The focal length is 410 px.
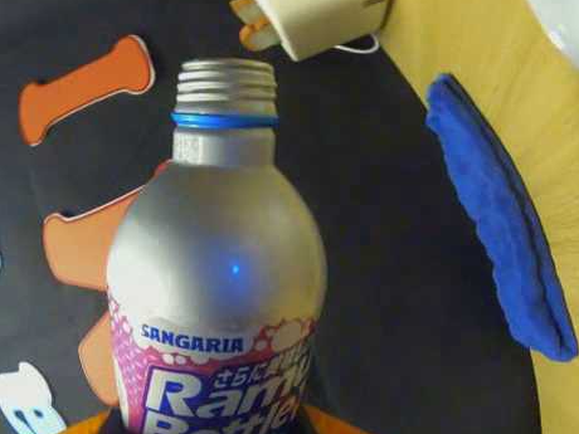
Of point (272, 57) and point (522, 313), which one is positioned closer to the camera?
point (522, 313)

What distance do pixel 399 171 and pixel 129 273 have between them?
0.456 metres

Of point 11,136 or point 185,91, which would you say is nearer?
point 185,91

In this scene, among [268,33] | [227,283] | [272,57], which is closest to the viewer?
[227,283]

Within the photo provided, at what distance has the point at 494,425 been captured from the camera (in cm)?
41.2

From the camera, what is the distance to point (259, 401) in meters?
0.095

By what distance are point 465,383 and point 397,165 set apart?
0.320 metres

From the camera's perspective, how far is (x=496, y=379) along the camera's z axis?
426mm

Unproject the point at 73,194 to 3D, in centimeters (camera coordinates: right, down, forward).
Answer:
(-34.0, -4.6, 57.4)

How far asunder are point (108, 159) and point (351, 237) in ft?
1.270

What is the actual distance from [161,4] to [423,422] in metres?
0.809

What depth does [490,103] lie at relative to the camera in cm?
32.7

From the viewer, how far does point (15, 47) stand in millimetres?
618

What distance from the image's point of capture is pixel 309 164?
0.518 metres

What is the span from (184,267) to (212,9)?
644mm

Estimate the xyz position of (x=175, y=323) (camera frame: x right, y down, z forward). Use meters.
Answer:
(-0.024, 0.027, 0.083)

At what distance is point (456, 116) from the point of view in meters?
0.361

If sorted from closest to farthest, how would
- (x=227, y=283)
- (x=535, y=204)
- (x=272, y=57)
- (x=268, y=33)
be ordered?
(x=227, y=283) → (x=535, y=204) → (x=268, y=33) → (x=272, y=57)

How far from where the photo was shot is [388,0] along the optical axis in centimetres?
40.1

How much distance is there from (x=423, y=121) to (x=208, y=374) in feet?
1.682

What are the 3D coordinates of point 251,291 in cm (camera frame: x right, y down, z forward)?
(-0.8, 1.8, 8.4)

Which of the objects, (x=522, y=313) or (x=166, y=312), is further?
(x=522, y=313)

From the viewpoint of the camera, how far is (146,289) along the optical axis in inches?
3.31
